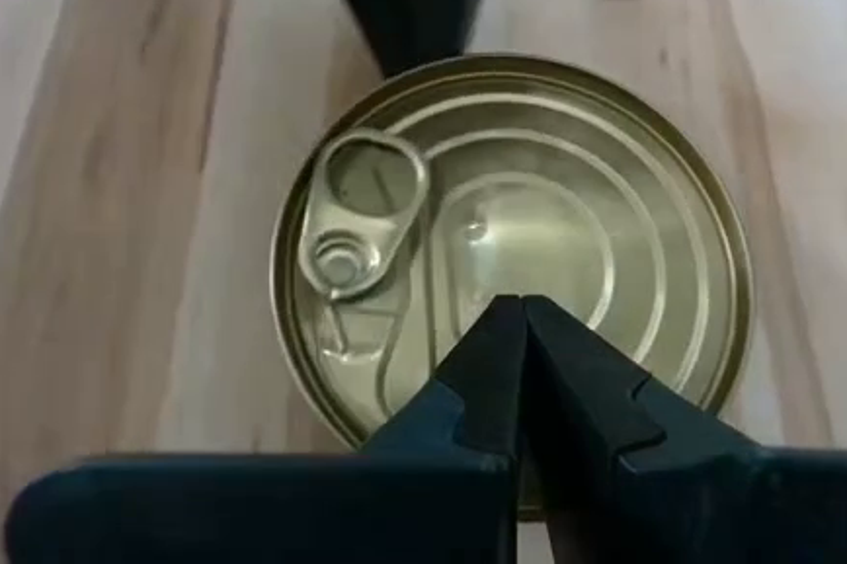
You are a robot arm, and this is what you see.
Figure out the length of the silver pull-tab tin at (350,239).
3.1 cm
Looking at the picture, what's the actual width of the silver pull-tab tin at (350,239)?
1.9 cm
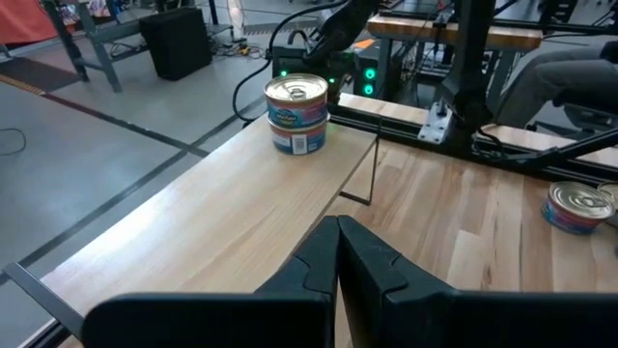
Looking at the picture, what's the actual width of the carried tin at (294,91)?
8.0 cm
